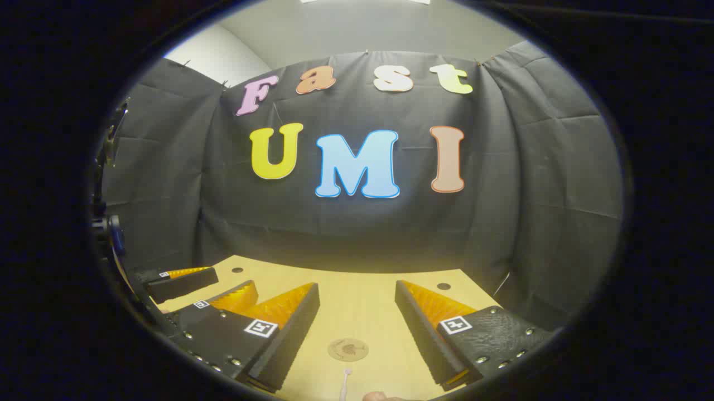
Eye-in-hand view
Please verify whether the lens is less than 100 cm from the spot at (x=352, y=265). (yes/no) Yes
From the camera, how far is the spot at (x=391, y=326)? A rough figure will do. Approx. 38 cm
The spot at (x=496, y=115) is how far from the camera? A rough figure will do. Approx. 56 cm
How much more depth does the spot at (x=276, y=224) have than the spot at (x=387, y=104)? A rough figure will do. Approx. 15 cm
